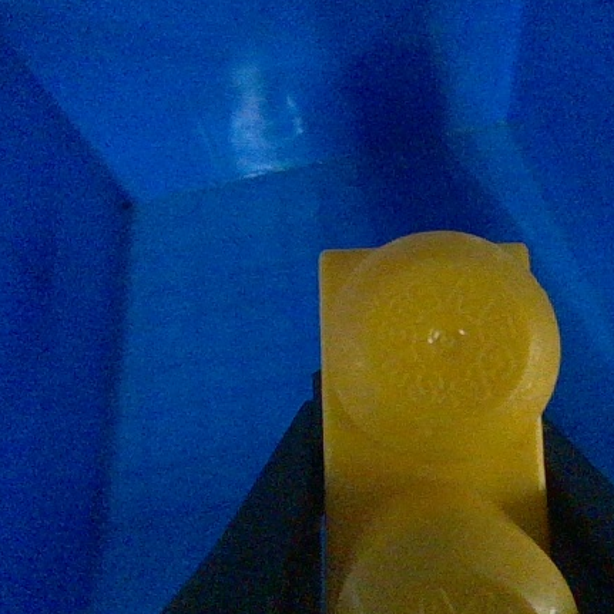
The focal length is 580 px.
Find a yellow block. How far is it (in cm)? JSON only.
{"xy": [440, 334], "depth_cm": 7.2}
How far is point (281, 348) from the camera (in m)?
0.360
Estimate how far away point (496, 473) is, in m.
0.075
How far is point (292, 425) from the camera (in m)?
0.080
